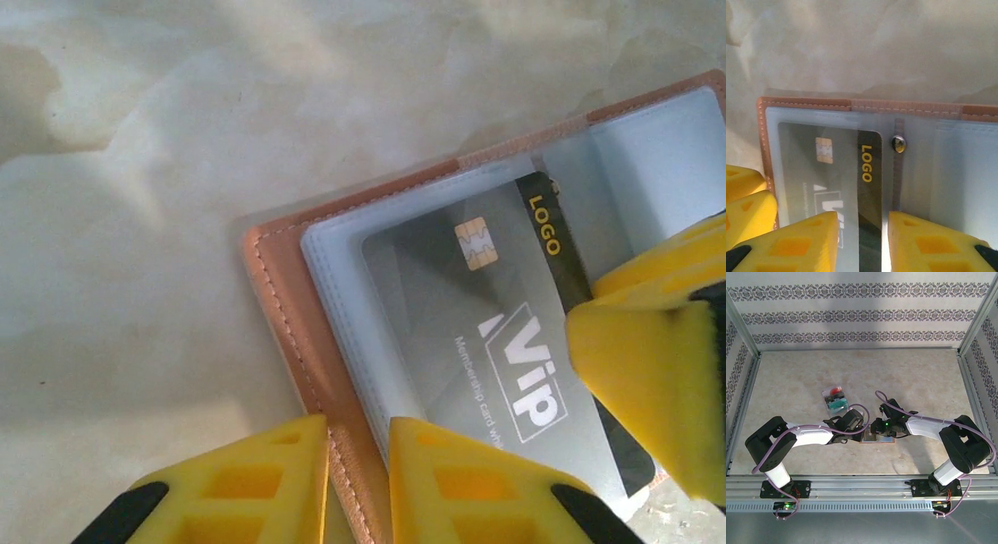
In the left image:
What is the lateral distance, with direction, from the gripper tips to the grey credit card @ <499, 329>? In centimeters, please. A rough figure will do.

3 cm right.

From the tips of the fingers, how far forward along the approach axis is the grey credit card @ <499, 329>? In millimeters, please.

20 mm.

